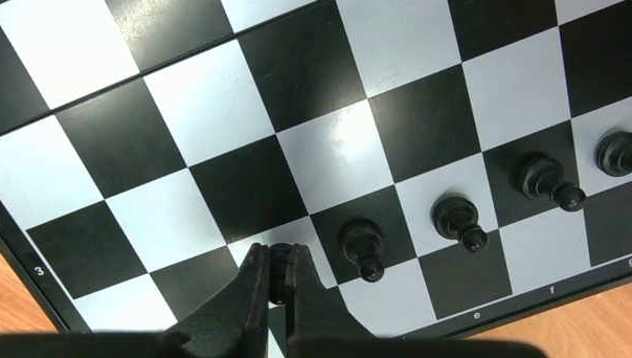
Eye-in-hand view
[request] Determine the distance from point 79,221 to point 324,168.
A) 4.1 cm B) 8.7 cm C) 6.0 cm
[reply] B) 8.7 cm
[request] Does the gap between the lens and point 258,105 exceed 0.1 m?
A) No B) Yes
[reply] B) Yes
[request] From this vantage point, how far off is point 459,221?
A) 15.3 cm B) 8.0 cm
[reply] A) 15.3 cm
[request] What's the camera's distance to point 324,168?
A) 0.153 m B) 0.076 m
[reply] A) 0.153 m
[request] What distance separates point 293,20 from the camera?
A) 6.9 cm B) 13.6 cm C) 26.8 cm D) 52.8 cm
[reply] B) 13.6 cm
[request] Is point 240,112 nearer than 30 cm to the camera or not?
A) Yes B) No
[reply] A) Yes
